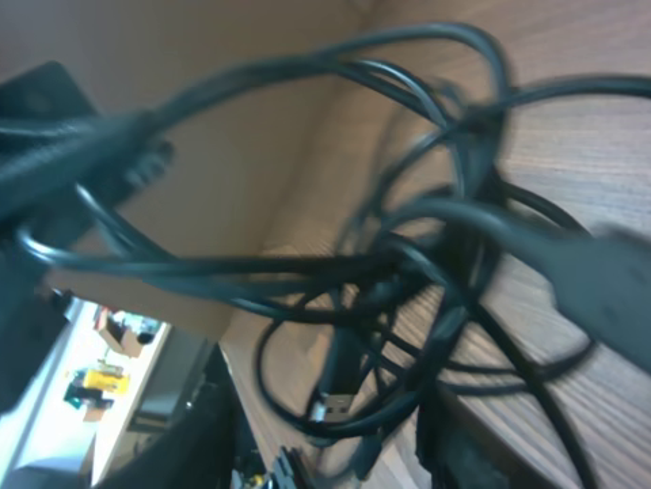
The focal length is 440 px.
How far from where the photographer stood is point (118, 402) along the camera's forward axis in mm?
2062

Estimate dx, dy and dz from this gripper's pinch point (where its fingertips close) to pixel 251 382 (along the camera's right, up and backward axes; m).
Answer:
(-0.111, -0.170, -0.561)

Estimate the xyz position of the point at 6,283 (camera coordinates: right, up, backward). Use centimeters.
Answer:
(-8.1, -1.0, -11.1)

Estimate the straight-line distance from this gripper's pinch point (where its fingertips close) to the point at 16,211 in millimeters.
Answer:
86

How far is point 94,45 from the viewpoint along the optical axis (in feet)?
2.266

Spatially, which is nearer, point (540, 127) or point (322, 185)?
point (540, 127)

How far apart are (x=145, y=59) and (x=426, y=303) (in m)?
0.612

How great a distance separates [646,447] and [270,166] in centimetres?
69.4

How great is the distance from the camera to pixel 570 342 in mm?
273

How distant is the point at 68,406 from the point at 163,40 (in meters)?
2.243

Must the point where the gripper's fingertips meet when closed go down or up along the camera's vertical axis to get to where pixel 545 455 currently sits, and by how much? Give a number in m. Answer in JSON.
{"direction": "down", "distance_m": 0.093}

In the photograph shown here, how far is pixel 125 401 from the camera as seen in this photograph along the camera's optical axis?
197.8cm

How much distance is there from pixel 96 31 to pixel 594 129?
71.3 cm

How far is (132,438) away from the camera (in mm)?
2277

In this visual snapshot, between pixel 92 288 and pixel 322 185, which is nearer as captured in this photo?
pixel 322 185

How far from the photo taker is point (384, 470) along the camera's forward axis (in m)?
0.370

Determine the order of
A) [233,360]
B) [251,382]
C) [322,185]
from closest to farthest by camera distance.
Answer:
[251,382] < [322,185] < [233,360]

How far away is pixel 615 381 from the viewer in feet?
0.798

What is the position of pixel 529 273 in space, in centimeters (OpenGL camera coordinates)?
(14.9, -2.1, -31.6)

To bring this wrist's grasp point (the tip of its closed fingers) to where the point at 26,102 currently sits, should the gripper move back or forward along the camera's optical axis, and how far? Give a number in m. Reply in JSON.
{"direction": "forward", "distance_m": 0.085}

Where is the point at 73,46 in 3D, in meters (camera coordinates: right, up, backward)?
(-0.390, 0.307, -0.683)

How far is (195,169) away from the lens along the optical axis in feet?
2.533

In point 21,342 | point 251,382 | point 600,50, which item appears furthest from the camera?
point 251,382

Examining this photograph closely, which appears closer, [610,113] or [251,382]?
[610,113]

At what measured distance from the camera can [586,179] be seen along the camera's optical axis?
0.993 feet

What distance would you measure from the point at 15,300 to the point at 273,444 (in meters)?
0.486
